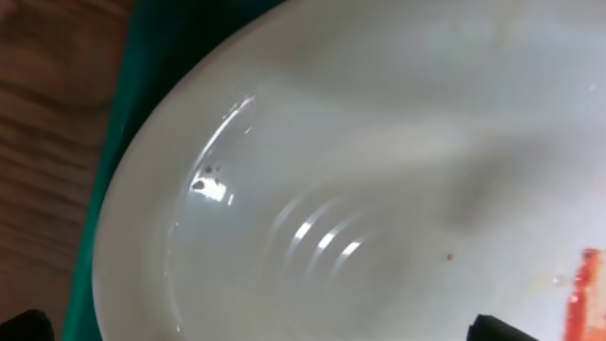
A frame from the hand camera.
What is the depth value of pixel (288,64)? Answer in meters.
0.100 meters
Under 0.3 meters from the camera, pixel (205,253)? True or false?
true
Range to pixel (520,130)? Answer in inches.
4.4 inches
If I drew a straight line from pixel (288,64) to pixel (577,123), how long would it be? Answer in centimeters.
7.1 centimeters
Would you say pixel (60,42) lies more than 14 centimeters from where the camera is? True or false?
false
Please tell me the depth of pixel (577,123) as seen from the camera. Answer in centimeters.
11.0 centimeters
